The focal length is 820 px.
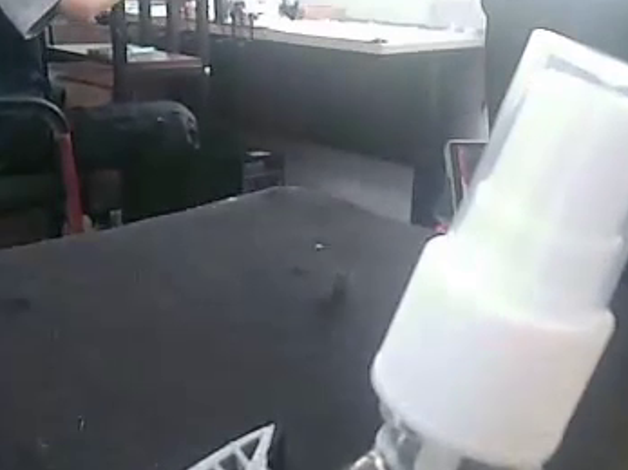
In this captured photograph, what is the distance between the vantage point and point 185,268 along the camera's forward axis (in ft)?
1.466

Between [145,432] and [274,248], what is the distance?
20.2 cm

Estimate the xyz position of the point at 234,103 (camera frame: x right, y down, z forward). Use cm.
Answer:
(-21.2, -35.0, 225.5)

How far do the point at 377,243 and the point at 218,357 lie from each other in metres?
0.178

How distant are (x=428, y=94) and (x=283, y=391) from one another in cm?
172.5

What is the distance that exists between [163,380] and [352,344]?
8.7 centimetres

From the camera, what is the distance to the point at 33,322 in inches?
14.75

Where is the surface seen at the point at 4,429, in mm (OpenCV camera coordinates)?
(-108, 69, 294)

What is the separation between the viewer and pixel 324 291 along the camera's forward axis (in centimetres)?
42.7

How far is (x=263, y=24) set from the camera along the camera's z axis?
2218 mm

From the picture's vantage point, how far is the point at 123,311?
1.284 feet

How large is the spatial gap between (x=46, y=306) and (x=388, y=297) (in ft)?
0.544

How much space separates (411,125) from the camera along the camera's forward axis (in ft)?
6.628

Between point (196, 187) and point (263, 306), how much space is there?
5.361 feet

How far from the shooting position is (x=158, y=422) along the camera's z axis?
0.302m

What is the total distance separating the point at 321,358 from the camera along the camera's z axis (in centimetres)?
35.4

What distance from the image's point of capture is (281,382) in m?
0.333

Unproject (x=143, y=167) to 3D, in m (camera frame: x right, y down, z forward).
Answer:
(-0.367, -0.145, 1.830)
